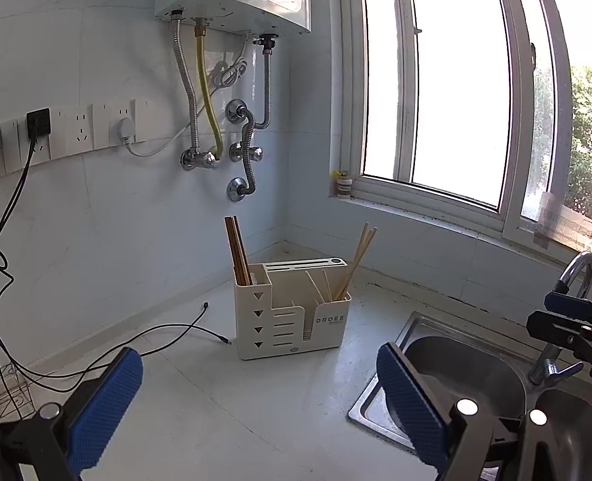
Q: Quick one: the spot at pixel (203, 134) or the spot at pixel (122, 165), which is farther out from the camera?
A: The spot at pixel (203, 134)
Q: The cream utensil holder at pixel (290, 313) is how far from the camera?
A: 50.0 centimetres
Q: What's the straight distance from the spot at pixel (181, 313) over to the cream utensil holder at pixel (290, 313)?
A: 30.1 centimetres
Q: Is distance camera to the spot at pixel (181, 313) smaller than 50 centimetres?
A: No
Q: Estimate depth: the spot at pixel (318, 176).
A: 85.0 centimetres
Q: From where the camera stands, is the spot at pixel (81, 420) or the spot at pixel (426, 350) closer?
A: The spot at pixel (81, 420)
